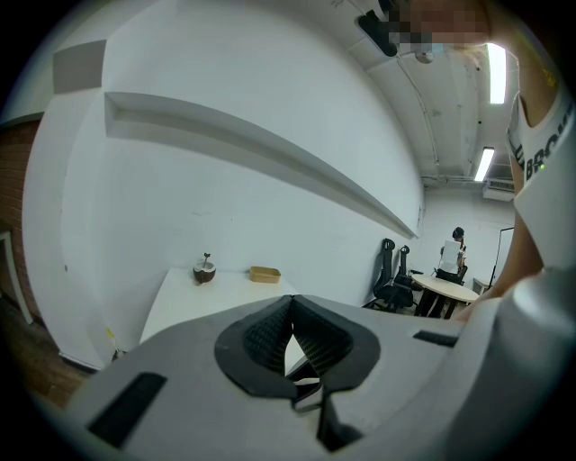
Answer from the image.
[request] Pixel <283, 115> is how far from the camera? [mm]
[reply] Maybe 566 millimeters.
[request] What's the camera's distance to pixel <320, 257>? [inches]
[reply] 42 inches, roughly.
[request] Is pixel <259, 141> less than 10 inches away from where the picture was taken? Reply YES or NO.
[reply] NO.
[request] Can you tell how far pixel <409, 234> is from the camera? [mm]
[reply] I'd say 2629 millimeters.
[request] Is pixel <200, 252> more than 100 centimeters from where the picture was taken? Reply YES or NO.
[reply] NO.
